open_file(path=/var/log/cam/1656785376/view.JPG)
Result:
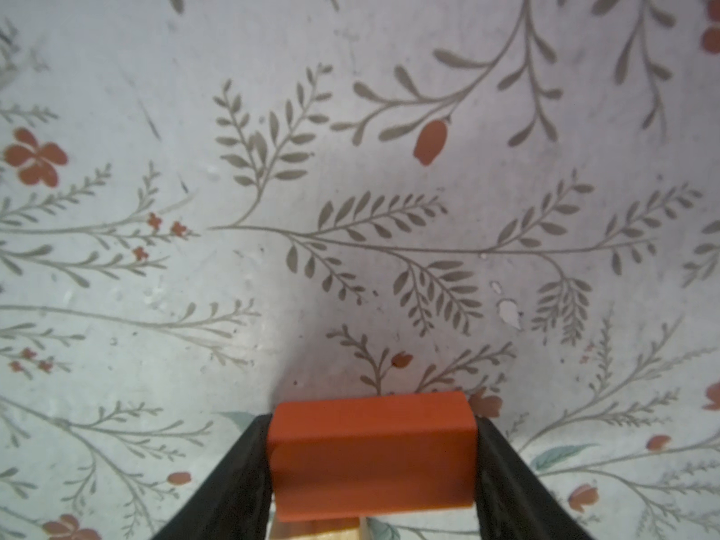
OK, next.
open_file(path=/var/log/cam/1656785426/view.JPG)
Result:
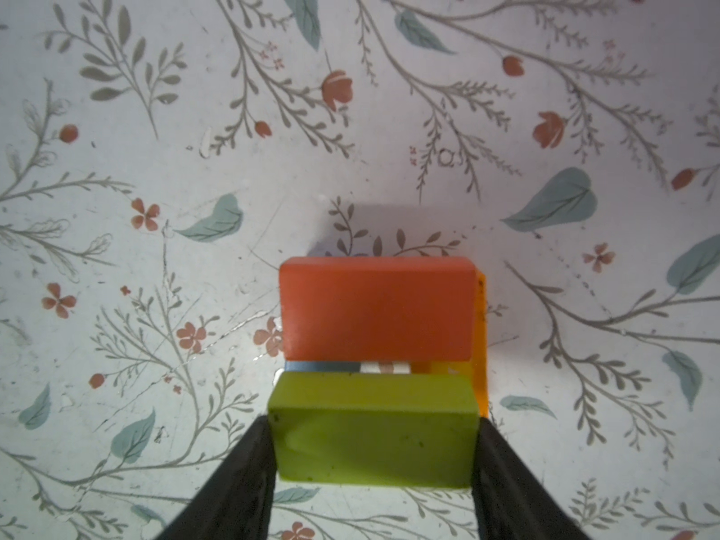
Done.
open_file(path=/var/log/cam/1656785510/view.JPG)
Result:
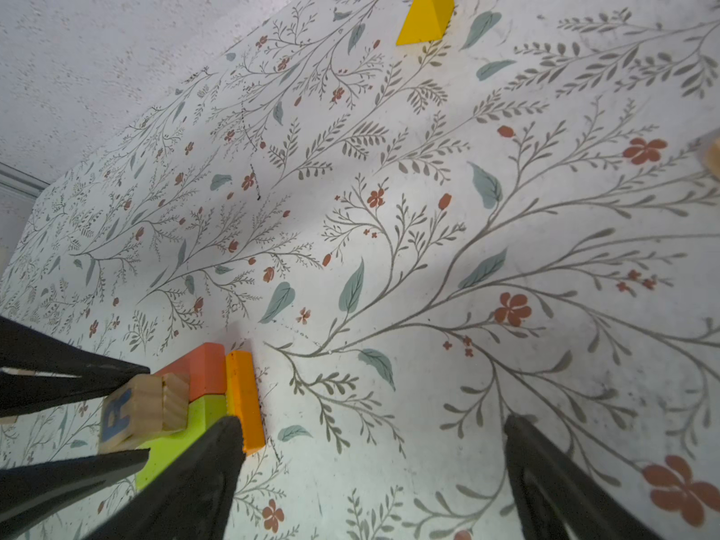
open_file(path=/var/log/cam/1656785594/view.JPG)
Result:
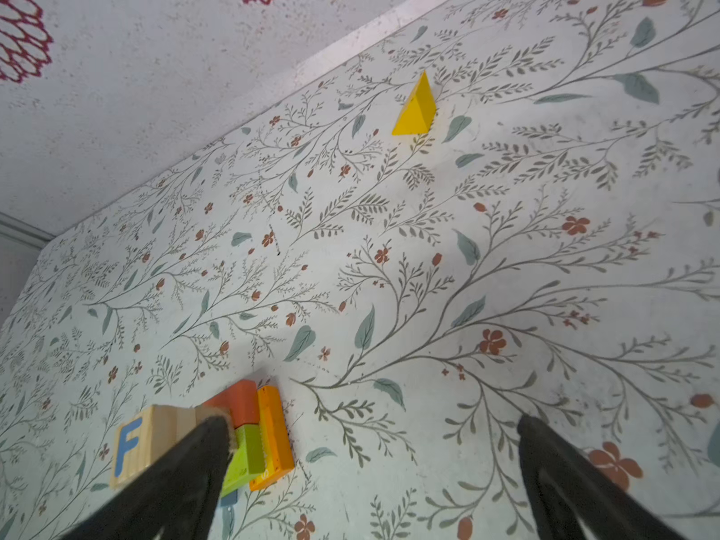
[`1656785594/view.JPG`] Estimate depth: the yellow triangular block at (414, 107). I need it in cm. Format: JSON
{"answer_cm": 26.5}
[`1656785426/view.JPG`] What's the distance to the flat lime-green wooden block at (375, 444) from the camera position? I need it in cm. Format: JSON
{"answer_cm": 8.8}
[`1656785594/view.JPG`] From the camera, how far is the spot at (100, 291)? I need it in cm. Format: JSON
{"answer_cm": 46.1}
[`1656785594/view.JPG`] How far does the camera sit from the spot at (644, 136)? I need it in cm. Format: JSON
{"answer_cm": 19.1}
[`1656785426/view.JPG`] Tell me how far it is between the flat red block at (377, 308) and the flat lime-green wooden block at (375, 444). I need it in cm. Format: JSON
{"answer_cm": 3.6}
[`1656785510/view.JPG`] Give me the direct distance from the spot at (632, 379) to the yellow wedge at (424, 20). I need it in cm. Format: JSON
{"answer_cm": 23.7}
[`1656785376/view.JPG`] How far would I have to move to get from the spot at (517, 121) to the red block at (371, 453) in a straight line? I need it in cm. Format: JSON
{"answer_cm": 9.3}
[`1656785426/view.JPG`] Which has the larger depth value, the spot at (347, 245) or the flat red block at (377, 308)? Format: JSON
{"answer": "spot at (347, 245)"}
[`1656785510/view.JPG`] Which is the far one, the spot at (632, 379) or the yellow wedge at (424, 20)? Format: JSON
{"answer": "yellow wedge at (424, 20)"}
